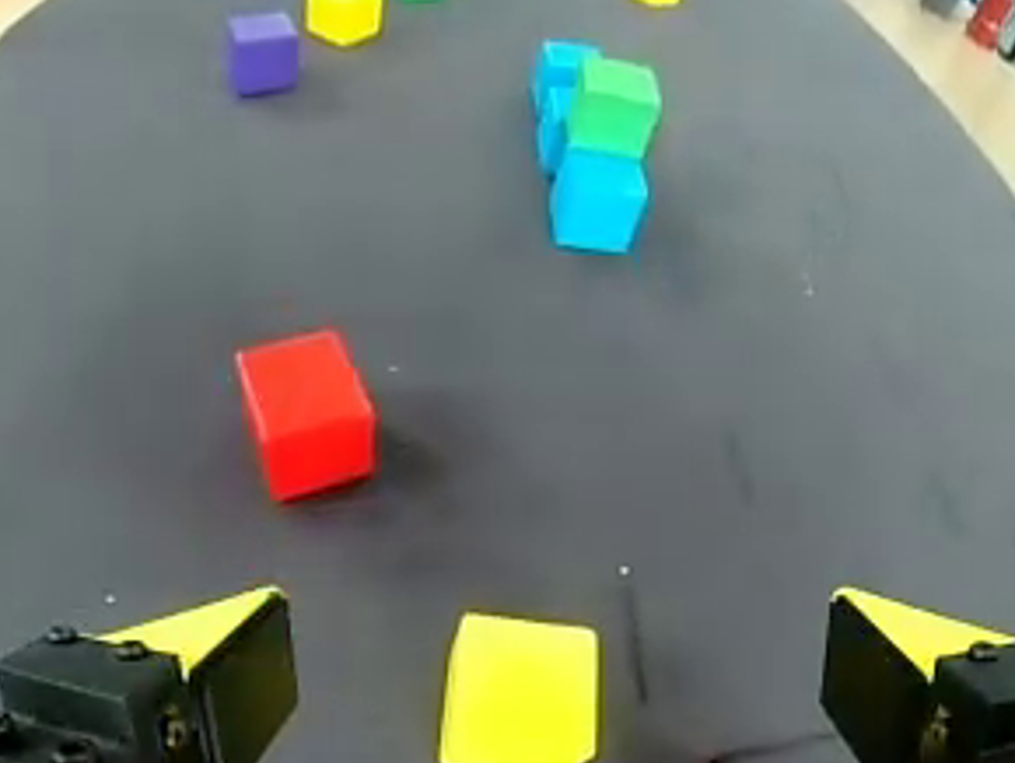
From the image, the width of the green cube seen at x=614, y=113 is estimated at 3 cm.
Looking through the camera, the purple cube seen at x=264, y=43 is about 30 cm away.
